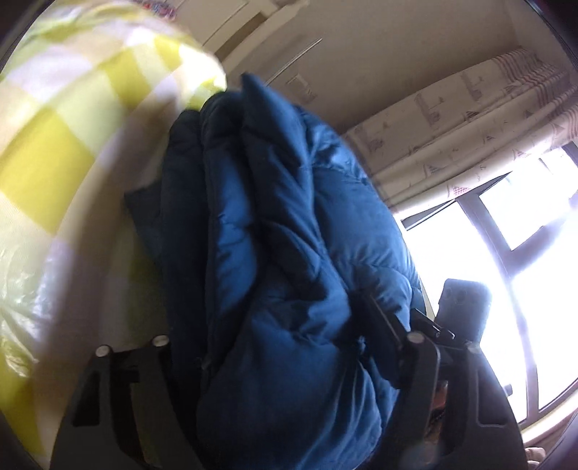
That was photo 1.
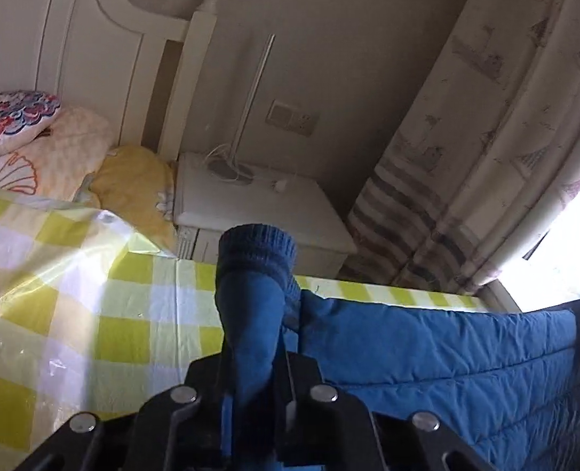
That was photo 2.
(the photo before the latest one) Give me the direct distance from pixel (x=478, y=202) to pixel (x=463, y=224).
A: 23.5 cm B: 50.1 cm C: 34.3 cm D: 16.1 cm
D
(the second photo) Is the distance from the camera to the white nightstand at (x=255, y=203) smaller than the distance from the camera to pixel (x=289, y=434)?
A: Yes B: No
B
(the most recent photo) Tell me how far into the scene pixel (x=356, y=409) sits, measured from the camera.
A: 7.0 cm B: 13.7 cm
A
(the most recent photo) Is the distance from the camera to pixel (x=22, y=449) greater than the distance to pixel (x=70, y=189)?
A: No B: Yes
A
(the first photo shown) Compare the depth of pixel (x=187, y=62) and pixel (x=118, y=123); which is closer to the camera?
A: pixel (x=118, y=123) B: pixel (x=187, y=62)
A
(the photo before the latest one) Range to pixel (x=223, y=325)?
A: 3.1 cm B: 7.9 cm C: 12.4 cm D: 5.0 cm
B
